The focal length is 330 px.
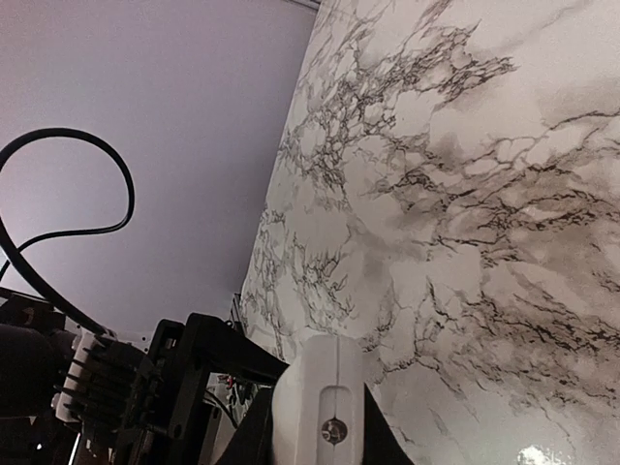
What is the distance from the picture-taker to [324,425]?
2.33 inches

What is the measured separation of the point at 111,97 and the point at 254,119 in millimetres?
328

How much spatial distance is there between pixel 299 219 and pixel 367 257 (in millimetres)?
188

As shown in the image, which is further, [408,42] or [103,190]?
[103,190]

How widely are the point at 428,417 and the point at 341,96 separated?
1.153ft

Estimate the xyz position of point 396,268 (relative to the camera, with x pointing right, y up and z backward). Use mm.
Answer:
(64, -26, -219)

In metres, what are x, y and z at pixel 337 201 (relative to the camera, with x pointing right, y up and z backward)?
(0.036, 0.028, -0.336)

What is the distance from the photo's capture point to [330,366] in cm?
6.8

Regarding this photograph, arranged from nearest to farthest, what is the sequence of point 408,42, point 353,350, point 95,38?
point 353,350 → point 408,42 → point 95,38

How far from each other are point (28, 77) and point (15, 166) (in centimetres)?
20.9

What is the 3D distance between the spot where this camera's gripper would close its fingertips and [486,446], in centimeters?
9.7

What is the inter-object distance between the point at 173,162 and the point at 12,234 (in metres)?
0.45

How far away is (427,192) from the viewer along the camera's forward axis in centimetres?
20.4

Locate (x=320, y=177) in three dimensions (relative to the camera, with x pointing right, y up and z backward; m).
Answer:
(0.022, 0.063, -0.398)

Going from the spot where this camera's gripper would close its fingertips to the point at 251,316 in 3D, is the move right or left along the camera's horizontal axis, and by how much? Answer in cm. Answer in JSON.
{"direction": "left", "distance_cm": 9.3}

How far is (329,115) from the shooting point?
1.341ft

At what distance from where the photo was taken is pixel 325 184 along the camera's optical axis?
1.233 ft

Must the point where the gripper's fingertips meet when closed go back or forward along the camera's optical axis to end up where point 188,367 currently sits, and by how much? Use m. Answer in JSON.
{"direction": "forward", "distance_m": 0.061}

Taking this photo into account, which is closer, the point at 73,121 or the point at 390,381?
the point at 390,381

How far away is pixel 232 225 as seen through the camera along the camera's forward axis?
734 millimetres

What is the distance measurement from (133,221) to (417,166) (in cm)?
64.1

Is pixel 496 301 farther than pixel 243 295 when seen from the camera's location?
No

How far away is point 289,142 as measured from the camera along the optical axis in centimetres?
58.4

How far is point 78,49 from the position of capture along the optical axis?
561 mm

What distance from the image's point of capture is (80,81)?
57.8 cm

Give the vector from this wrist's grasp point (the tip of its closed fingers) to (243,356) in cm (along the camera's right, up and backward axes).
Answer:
(-3.3, -1.4, -6.9)

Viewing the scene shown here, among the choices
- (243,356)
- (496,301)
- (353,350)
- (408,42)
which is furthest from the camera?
(408,42)
